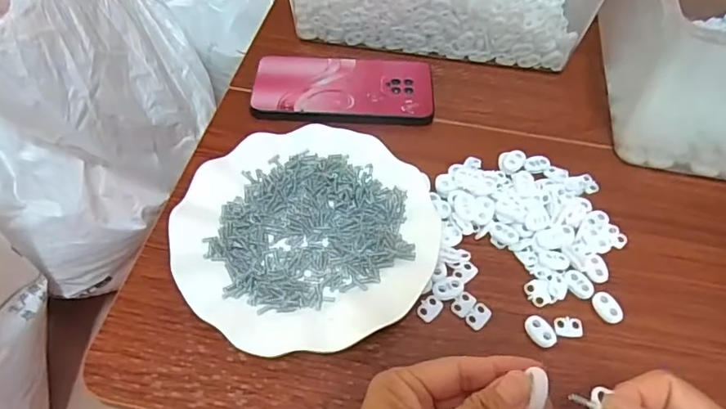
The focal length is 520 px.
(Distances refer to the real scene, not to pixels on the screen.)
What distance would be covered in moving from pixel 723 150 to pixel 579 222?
162 millimetres

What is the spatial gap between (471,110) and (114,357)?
358mm

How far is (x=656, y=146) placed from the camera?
43.9cm

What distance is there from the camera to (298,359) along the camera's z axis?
1.096ft

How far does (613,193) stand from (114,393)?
393 mm

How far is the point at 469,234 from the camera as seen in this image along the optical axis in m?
0.389

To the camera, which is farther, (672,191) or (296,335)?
(672,191)

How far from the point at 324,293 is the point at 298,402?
0.072 meters

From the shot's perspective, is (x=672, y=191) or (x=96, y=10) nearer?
(x=672, y=191)

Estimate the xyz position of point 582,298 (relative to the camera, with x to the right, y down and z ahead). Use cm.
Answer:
(15.4, 6.6, 36.2)

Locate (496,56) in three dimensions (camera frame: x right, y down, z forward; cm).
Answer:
(13.1, -14.4, 50.5)

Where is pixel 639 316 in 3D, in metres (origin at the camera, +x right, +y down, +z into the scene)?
(0.192, 0.077, 0.358)

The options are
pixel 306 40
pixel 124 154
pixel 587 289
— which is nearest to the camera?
pixel 587 289

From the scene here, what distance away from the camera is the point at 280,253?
14.65 inches

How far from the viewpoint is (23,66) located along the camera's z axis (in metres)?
0.558

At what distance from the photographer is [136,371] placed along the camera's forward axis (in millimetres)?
329

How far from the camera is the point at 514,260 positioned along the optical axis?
381 millimetres

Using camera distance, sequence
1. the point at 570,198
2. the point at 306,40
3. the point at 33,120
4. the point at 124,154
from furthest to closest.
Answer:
the point at 124,154, the point at 33,120, the point at 306,40, the point at 570,198

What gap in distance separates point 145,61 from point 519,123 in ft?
1.618

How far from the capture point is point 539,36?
1.584 ft

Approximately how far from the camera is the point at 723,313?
0.363m

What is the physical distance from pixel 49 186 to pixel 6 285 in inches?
5.29

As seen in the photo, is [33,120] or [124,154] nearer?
[33,120]
